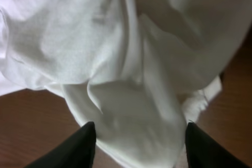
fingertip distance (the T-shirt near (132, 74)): 6 centimeters
